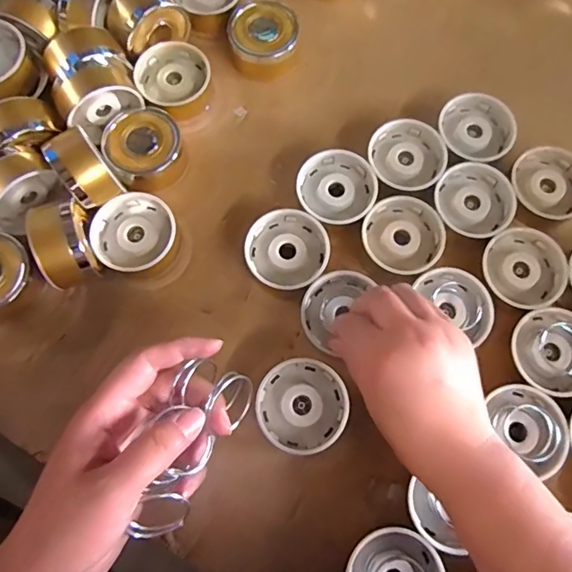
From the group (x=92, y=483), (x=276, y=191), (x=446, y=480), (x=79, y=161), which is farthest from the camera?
(x=276, y=191)

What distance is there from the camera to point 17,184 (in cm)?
38.8

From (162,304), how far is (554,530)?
1.026 ft

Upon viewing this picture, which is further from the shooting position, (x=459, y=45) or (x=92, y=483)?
(x=459, y=45)

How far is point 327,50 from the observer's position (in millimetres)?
475

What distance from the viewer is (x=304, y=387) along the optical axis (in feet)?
1.221

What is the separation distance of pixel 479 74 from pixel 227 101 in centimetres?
25.1

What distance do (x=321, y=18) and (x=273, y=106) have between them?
0.375ft

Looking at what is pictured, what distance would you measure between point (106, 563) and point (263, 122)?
0.366m

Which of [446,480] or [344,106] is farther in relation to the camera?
[344,106]

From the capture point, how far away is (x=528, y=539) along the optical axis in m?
0.260

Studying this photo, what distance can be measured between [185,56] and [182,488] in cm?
37.2

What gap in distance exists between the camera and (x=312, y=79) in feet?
1.540

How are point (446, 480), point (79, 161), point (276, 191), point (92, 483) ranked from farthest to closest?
point (276, 191) > point (79, 161) > point (446, 480) > point (92, 483)

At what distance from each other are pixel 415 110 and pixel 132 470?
0.389 m

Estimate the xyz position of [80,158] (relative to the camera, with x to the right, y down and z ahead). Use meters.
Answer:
(-0.165, -0.103, 0.398)

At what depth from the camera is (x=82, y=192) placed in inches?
15.70

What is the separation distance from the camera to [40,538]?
0.252 metres

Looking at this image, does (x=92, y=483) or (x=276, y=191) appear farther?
(x=276, y=191)

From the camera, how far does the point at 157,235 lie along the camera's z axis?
0.411m

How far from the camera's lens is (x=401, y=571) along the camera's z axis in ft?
1.121

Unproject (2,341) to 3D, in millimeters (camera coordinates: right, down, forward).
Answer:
(-232, 45, 412)

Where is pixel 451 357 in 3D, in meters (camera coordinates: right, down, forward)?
(0.100, 0.043, 0.295)
